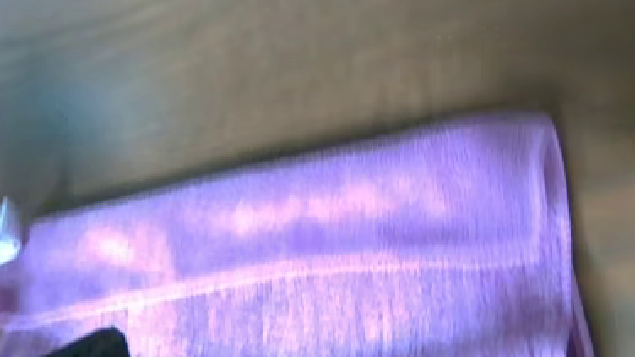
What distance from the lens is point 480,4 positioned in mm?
213

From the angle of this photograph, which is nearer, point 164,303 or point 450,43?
point 450,43

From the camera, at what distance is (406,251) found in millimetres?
211

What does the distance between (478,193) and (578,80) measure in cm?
5.5

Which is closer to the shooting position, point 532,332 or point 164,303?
point 532,332

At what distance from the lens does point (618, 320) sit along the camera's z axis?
0.173 m

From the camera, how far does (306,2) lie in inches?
10.28

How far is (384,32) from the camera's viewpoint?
23.6 cm

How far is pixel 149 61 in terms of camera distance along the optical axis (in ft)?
1.034

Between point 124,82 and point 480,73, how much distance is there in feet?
0.677

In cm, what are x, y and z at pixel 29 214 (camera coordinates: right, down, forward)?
(-17.1, 2.1, 35.5)

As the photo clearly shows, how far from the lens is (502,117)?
0.203 meters

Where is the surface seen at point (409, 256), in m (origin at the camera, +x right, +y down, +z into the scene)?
(0.036, 0.030, 0.210)

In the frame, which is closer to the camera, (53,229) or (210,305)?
(210,305)

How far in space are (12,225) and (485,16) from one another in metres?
0.271

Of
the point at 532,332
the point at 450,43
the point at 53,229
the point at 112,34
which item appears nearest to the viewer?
the point at 532,332

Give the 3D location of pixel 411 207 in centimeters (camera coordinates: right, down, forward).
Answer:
(3.7, 1.1, 20.8)

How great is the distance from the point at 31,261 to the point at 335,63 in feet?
0.638

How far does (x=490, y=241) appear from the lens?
7.66 inches

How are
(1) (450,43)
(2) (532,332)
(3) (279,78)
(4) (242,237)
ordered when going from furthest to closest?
(3) (279,78) > (4) (242,237) > (1) (450,43) > (2) (532,332)

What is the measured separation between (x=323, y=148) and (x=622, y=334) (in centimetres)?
14.0

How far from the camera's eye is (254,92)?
0.272m

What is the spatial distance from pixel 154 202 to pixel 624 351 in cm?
20.9
